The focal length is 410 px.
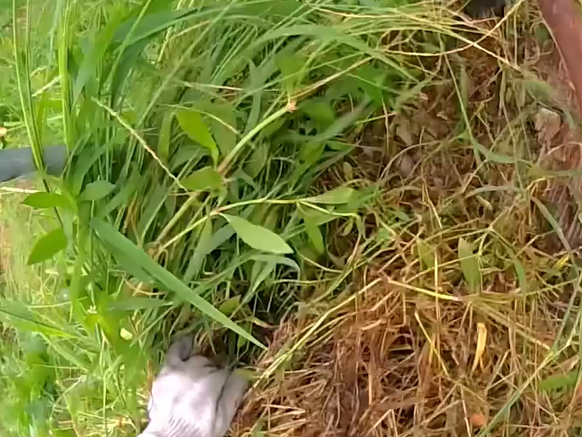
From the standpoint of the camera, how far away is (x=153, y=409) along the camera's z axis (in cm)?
37.9

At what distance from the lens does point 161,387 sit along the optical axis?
0.396 meters

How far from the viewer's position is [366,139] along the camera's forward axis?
71.5 centimetres

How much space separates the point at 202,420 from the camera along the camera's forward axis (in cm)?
36.1

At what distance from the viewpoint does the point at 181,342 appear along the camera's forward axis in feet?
1.451

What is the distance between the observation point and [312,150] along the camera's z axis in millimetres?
400

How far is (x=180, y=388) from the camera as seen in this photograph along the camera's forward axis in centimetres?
38.6

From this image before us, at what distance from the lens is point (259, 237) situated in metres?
0.342
